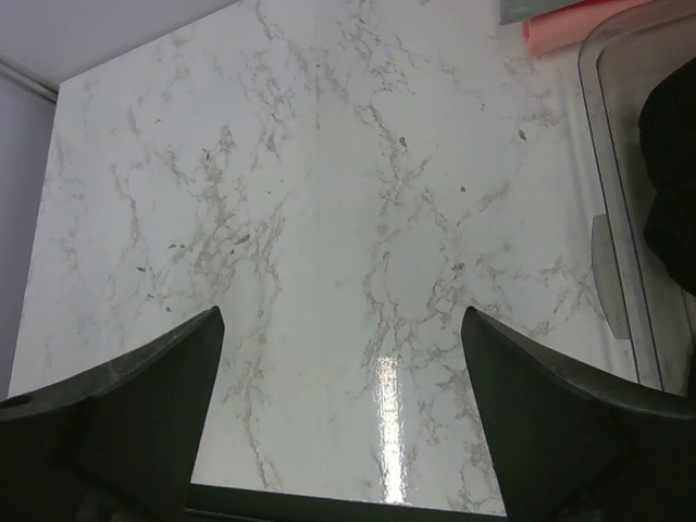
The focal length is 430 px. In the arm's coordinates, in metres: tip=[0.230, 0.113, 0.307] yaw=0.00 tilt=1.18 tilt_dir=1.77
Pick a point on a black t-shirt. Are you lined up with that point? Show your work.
Black t-shirt: pixel (673, 173)
Going straight down, the gripper lands at: (477, 357)
Offset right in the image ≈ 0.165 m
Offset up in the image ≈ 0.128 m
Image right, in the arm's axes = (cos(yaw), sin(yaw)) = (cos(0.00), sin(0.00)) = (1.000, 0.000)
Image up, in the arm's axes = (-sin(yaw), cos(yaw)) = (0.000, 1.000)
Move = offset right × image right + offset up × image up = 0.165 × (1.000, 0.000) + 0.128 × (0.000, 1.000) = (0.165, 0.128) m
Target = tip + move = (0.230, 0.113) + (0.165, 0.128) = (0.395, 0.241) m
Length of the move = √(0.165² + 0.128²) = 0.209 m
Lined up (within 0.02 m)? 0.209 ≥ 0.02, so no
